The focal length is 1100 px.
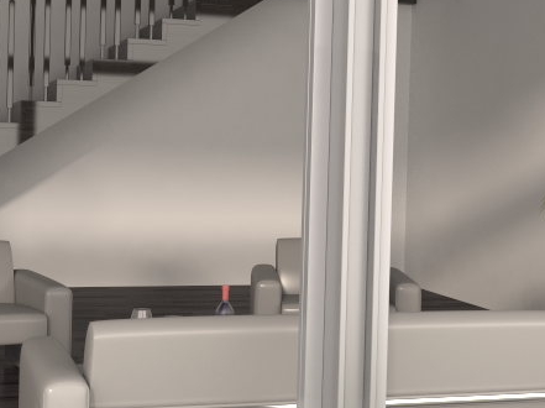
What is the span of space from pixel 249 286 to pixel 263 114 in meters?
1.59

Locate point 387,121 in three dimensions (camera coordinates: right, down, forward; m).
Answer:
(0.34, -0.24, 3.21)

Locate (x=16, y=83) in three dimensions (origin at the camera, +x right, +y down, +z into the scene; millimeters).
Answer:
(-2213, -1044, 9438)

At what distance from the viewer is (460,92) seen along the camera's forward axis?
31.2 feet

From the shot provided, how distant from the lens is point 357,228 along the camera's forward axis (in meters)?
3.20

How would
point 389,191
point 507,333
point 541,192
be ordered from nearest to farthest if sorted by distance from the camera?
point 389,191 < point 507,333 < point 541,192

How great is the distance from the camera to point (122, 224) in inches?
385

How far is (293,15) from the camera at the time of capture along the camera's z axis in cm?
1015

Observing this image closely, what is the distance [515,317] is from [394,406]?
55 cm

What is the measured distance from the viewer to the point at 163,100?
983 cm

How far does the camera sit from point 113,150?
31.9ft

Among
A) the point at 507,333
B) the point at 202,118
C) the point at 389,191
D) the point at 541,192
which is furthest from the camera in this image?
the point at 202,118

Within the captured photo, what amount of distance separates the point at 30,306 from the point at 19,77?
404 centimetres

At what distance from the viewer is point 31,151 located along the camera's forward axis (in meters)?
9.51

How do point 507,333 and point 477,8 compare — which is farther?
point 477,8

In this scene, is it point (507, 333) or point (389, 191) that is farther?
point (507, 333)

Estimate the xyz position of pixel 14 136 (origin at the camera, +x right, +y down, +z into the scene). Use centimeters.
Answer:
(-201, -52, 849)

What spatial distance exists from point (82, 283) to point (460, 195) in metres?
3.41

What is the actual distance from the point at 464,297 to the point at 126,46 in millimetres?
3559

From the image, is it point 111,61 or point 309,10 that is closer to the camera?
point 309,10

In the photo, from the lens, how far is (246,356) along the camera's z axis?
12.0 ft

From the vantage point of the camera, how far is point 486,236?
9076 millimetres

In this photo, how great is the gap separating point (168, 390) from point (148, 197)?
6.31m
